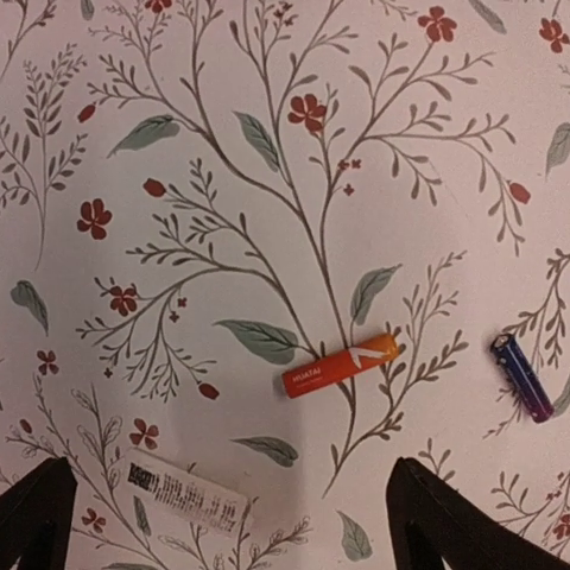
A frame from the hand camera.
(1) how far should the hand go to the side and up or down to be in front of the orange battery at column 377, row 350
(Unit: cm)
Solution: right 5.2, up 0.6
(2) How far must I push the gripper forward so the fingertips line up with the orange battery? (Unit: cm)
Solution: 5.1
